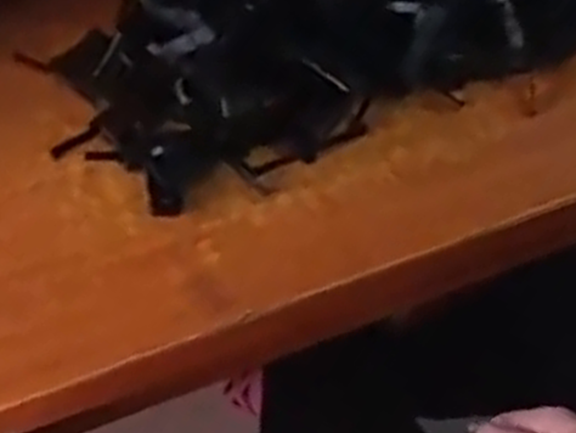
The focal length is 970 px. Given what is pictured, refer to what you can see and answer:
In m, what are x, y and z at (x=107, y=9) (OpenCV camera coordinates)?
(-0.124, -0.143, 0.712)

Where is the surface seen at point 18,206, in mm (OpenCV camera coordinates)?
(-168, -5, 633)

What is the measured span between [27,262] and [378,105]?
25.3 cm

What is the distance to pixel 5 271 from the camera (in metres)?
0.606

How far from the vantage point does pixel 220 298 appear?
0.584m

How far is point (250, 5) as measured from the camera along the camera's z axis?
670 millimetres

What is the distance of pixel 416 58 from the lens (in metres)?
0.660

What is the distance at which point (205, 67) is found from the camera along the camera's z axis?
641 mm

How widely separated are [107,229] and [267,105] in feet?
0.456

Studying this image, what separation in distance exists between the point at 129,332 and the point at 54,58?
236 millimetres

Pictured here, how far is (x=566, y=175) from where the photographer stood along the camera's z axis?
24.84 inches

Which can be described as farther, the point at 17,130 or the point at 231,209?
the point at 17,130

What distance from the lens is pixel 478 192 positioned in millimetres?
633

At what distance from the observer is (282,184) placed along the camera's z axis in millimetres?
622

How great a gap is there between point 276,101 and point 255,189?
78 millimetres

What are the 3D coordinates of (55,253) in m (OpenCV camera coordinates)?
(-0.141, 0.024, 0.611)

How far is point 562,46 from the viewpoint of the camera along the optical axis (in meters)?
0.686

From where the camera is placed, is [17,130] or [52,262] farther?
[17,130]

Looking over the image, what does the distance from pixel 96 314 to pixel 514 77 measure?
328mm

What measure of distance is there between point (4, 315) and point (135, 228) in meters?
0.093
